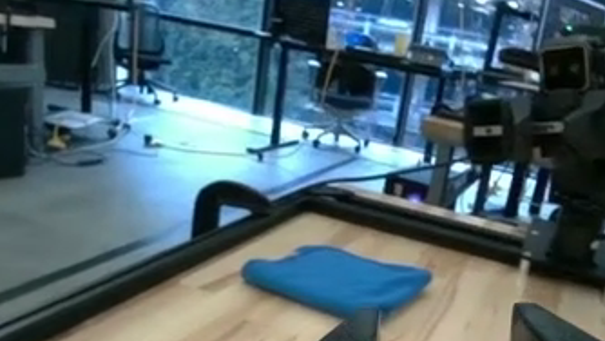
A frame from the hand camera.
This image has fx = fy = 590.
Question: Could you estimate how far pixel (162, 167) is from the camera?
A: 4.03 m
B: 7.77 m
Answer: A

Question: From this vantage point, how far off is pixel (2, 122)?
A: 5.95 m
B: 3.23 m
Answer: B

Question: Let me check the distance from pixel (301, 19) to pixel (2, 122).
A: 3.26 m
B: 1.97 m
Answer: B

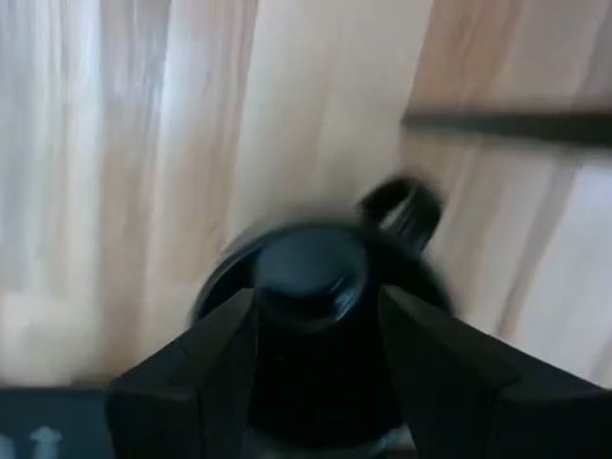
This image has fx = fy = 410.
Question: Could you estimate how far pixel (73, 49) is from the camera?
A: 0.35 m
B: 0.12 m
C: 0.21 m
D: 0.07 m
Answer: C

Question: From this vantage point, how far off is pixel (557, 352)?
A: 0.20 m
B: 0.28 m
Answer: B

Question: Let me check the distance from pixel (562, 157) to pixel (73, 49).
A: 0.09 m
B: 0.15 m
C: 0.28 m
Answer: C

